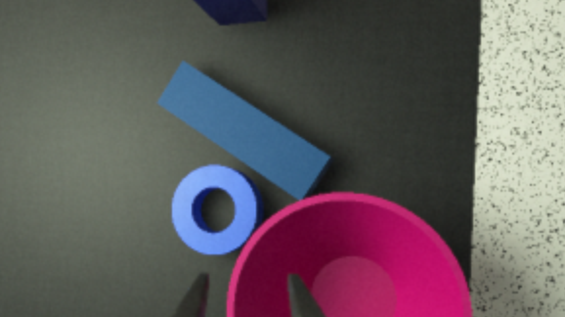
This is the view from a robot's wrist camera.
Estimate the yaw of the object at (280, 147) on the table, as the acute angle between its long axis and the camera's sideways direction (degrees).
34°

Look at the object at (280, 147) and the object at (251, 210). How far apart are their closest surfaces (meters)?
0.008m

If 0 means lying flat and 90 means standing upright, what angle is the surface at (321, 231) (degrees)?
59°

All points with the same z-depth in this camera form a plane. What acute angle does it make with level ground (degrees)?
13°

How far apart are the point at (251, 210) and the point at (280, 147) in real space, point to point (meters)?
0.046m

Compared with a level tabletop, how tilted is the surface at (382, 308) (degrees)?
0°

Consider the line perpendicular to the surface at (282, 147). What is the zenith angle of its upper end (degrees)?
0°

